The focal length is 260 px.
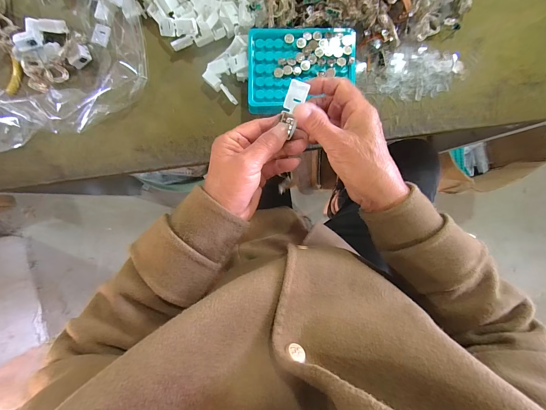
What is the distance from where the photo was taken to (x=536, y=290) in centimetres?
107.0

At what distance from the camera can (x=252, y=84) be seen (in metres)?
0.31

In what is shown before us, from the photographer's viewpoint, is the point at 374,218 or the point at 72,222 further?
the point at 72,222

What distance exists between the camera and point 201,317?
18.5 cm

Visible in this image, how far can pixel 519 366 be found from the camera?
0.20m

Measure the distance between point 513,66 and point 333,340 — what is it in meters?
0.43

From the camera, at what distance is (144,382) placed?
151mm

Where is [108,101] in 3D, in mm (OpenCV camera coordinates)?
(-214, -135, 334)

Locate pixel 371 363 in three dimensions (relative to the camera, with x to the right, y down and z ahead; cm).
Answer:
(6.7, 10.8, 17.5)

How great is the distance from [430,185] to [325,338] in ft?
1.09

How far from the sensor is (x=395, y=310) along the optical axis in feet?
0.71

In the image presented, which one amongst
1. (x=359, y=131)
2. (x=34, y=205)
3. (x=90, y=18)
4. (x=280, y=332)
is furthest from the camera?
(x=34, y=205)

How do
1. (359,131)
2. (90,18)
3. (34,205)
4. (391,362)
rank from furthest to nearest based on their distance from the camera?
(34,205) > (90,18) > (359,131) > (391,362)

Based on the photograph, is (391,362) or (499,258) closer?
(391,362)

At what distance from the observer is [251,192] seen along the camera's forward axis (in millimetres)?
251

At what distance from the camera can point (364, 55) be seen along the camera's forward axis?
13.46 inches

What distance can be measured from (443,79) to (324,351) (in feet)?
1.20

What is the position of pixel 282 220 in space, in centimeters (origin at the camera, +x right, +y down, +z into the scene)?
(1.6, 2.6, 43.3)

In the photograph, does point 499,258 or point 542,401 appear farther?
point 499,258

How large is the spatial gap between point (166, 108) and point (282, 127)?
0.18m

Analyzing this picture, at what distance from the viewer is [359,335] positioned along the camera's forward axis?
187 mm

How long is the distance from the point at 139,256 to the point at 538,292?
5.015 ft

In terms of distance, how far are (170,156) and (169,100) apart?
7.5 cm
